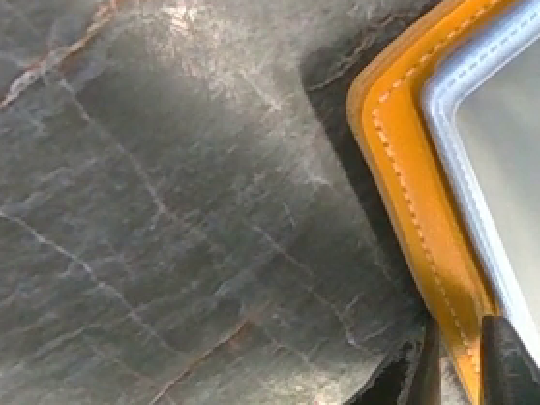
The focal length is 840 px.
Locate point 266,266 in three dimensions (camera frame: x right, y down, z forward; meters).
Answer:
(0.000, 0.010, 0.128)

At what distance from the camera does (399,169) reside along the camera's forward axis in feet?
0.400

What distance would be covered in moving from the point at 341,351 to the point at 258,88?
0.050 metres

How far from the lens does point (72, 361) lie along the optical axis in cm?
12.1

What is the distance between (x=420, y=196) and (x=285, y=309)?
27 mm

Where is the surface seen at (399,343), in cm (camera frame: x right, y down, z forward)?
(2.3, 2.5, 14.6)

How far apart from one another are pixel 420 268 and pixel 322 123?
0.030 metres

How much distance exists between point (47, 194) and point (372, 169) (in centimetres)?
4.3

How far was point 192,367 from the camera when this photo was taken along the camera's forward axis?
130 mm

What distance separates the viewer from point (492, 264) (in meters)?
0.136

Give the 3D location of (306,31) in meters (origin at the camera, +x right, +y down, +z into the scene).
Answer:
(0.005, -0.023, 0.114)

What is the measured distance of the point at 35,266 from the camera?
0.113 m

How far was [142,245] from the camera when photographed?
0.118 metres

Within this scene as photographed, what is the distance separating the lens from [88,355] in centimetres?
12.2

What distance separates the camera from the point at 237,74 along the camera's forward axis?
113 mm

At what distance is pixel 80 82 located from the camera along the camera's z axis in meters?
0.106
